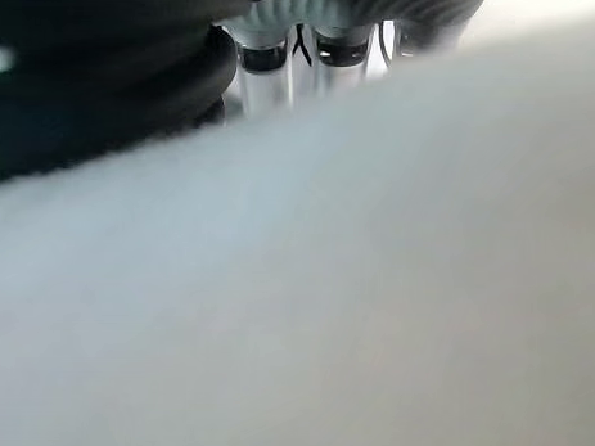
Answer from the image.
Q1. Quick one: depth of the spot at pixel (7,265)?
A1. 0.059 m

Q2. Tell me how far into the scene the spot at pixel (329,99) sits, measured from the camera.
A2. 0.073 m

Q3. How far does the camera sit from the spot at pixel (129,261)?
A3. 0.060 m

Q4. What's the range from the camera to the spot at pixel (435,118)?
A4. 0.070 m

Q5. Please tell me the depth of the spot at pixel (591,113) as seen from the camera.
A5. 0.067 m

